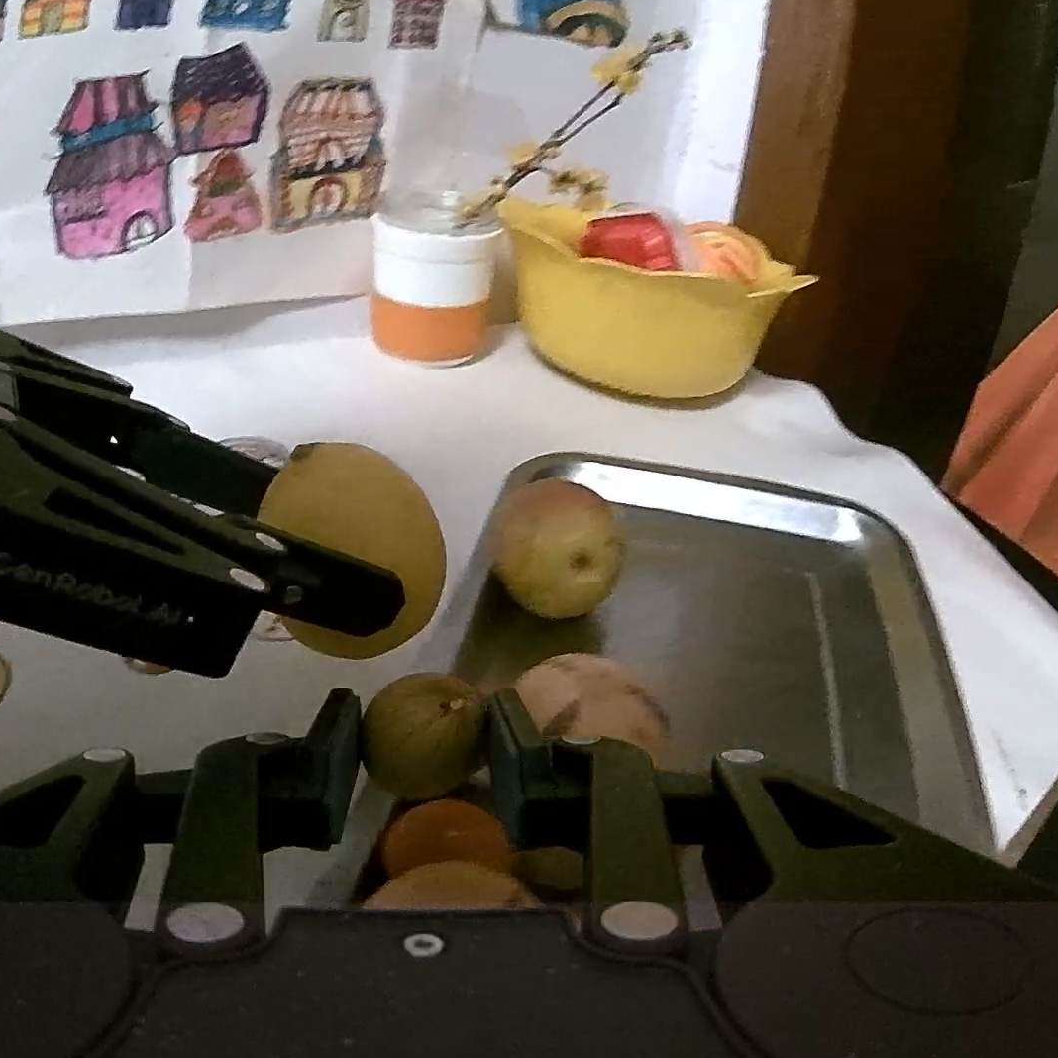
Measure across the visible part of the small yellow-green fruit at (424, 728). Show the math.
Physical size ≈ 2.4 cm
Opposite edges: (421, 800), (427, 673)
Apparent size = sqrt((427 - 421)^2 + (800 - 673)^2) = 127 px
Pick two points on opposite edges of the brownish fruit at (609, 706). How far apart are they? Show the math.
Physical size ≈ 4.6 cm
Opposite edges: (514, 681), (667, 721)
Apparent size = sqrt((667 - 514)^2 + (721 - 681)^2) = 158 px
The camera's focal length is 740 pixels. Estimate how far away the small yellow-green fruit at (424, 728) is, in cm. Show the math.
Depth = focal length * physical size / apparent size = 740 * 2.4 / 127 = 14.0 cm
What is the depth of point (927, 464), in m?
0.62
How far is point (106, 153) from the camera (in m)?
0.36
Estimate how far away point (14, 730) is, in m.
0.21
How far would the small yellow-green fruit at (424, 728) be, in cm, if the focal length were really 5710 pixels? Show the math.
Depth = focal length * physical size / apparent size = 5710 * 2.4 / 127 = 107.9 cm
